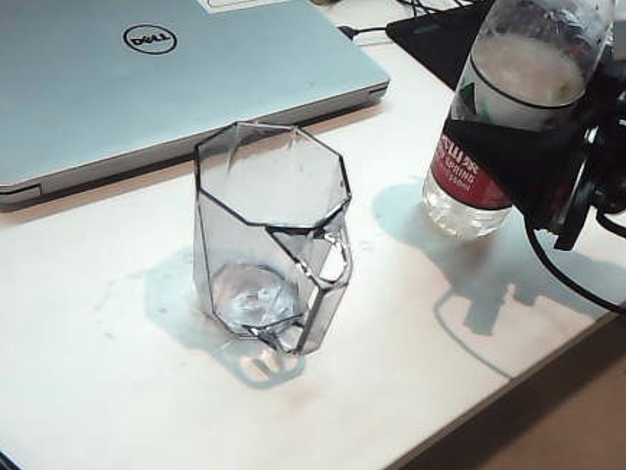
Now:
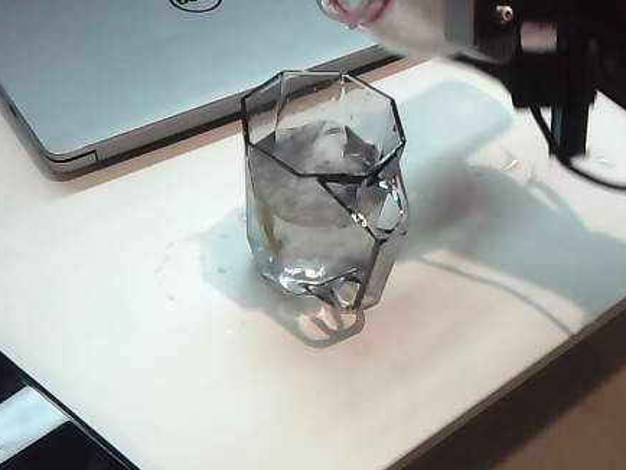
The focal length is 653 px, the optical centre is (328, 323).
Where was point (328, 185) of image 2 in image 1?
[275, 234]
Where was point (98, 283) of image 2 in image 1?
[36, 318]
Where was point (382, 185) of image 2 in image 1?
[328, 237]
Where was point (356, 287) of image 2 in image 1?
[299, 332]
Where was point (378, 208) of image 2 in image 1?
[323, 259]
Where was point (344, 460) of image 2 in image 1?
out of view
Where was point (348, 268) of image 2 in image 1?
[291, 313]
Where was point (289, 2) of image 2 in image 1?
[243, 50]
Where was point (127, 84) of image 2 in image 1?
[77, 119]
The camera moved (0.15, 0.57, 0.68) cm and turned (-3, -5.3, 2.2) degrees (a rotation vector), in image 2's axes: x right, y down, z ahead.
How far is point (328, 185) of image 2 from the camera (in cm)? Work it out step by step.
Match in image 1: (275, 234)
Lens distortion: small
Without the rotation = (275, 234) rotated by (3, 5.3, -2.2) degrees = (331, 200)
Disparity in y = 200 - 185 = 15 px
Pixels from centre = 200 - 323 = -123 px
Depth = (focal length × move down - pixels from centre × move ahead) / disparity = (653 × 0.57 - (-123) × 0.68) / 15 = (372.21 - (-83.64)) / 15 = 455.85 / 15 = 30.4 cm
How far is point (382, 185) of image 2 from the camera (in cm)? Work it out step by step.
Match in image 1: (328, 237)
Lens distortion: small
Without the rotation = (328, 237) rotated by (3, 5.3, -2.2) degrees = (385, 200)
Disparity in y = 200 - 185 = 15 px
Pixels from centre = 200 - 323 = -123 px
Depth = (focal length × move down - pixels from centre × move ahead) / disparity = (653 × 0.57 - (-123) × 0.68) / 15 = (372.21 - (-83.64)) / 15 = 455.85 / 15 = 30.4 cm
